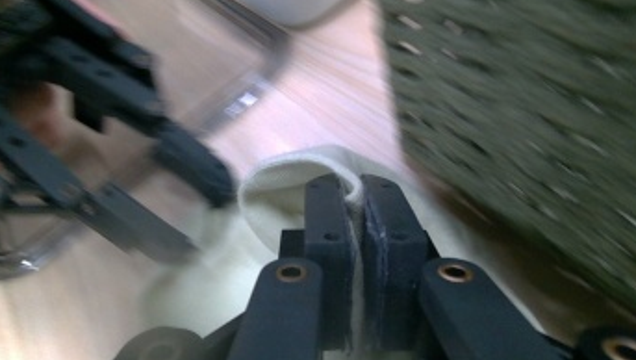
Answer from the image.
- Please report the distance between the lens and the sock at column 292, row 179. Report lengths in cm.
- 13 centimeters
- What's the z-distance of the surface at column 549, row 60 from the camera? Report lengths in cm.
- 8 centimeters
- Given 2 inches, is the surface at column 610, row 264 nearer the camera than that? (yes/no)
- No
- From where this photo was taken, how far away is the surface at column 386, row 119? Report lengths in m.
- 0.18 meters
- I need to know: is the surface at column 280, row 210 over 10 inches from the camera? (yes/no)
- No
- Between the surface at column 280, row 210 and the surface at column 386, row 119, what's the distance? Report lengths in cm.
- 7 centimeters
